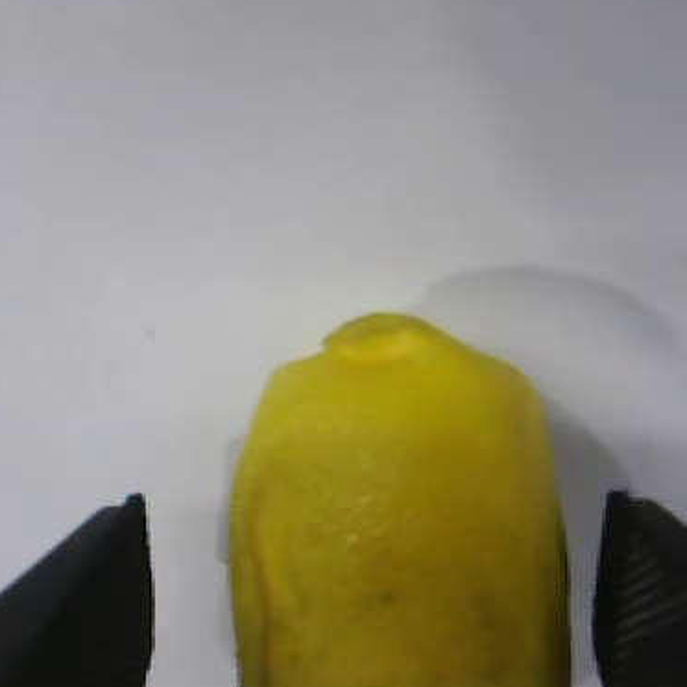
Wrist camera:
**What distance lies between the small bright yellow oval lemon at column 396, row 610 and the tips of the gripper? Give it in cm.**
2.6 cm.

